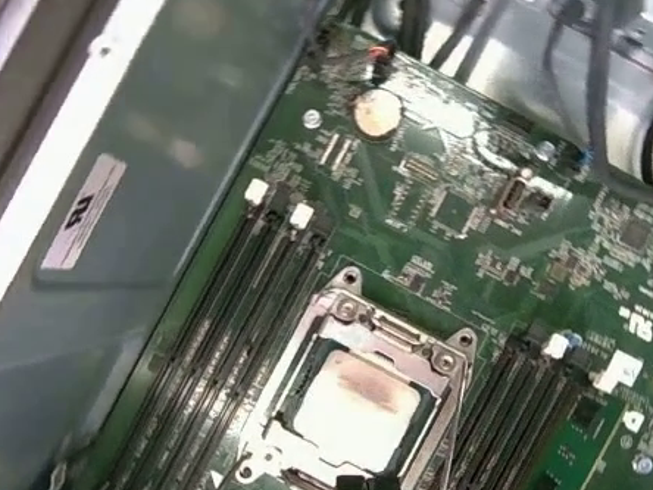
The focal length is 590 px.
how far away is the cpu seen at (359, 395) from the camera in this shot
Answer:
approx. 0.236 m
How much distance separates the camera from the cover seen at (384, 325)?
Answer:
approx. 0.240 m
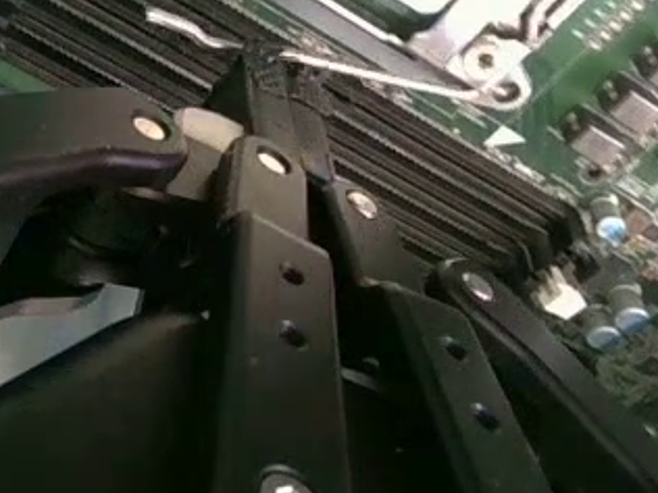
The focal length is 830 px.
how far away is the surface at (532, 421) from the camera in this shot
Answer:
approx. 0.110 m
How much distance separates the camera from the surface at (280, 423)?
Answer:
approx. 0.072 m
